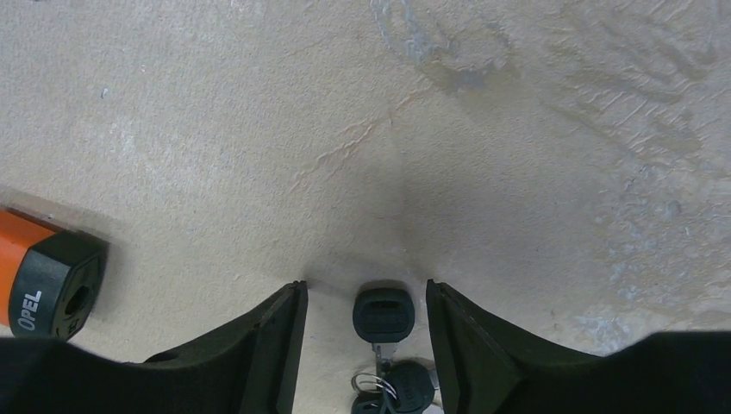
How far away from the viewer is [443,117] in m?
0.13

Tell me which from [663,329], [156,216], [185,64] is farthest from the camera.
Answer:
[663,329]

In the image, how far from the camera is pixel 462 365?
0.297 feet

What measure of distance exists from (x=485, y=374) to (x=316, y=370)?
12.6 cm

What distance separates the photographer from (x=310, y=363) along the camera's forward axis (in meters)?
0.18

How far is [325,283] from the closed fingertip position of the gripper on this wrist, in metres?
0.02

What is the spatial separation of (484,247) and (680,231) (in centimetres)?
8.0

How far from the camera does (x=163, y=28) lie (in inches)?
4.62

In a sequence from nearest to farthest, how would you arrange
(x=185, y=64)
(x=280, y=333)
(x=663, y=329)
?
(x=280, y=333)
(x=185, y=64)
(x=663, y=329)

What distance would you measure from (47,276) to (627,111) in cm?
21.1

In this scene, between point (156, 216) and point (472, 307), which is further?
point (156, 216)

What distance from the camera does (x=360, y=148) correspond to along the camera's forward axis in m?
0.14

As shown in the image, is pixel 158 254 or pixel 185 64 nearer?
pixel 185 64

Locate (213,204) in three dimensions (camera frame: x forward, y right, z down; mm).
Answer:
(143, -61, -3)

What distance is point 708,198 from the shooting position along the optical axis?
0.474 feet

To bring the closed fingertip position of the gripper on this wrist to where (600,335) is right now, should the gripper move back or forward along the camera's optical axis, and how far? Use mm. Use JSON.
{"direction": "forward", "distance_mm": 25}

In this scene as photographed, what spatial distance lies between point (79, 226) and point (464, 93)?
0.15 meters

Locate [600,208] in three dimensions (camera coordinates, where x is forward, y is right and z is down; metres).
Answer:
(0.146, 0.089, -0.002)

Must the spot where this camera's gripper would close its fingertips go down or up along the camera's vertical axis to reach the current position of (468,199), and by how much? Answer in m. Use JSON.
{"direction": "up", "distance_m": 0.031}

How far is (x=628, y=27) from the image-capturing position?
0.12m

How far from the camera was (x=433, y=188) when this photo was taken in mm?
142

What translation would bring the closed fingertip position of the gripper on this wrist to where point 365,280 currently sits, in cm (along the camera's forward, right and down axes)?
(1.1, -0.1, 0.3)

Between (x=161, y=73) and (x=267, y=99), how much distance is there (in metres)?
0.04

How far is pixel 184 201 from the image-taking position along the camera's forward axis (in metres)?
0.14

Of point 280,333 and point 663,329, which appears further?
point 663,329

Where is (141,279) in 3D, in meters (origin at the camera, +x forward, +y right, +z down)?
(0.157, -0.098, 0.028)

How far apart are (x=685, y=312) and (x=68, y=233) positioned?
0.26 metres
